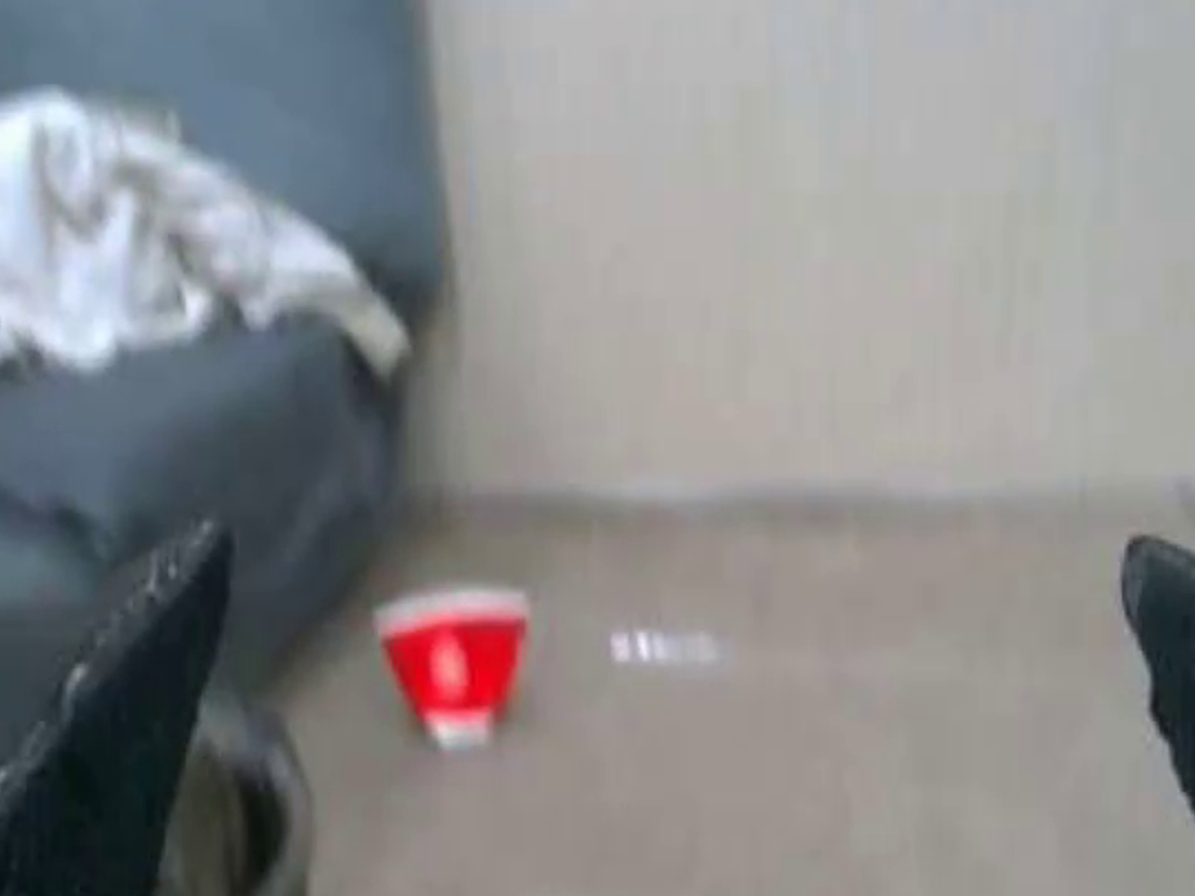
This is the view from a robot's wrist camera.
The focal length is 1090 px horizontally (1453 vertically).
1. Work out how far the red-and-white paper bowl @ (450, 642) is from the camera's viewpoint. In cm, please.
The camera is 108.7 centimetres from the red-and-white paper bowl @ (450, 642).
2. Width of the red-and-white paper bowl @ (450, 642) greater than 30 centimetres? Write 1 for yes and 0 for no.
0
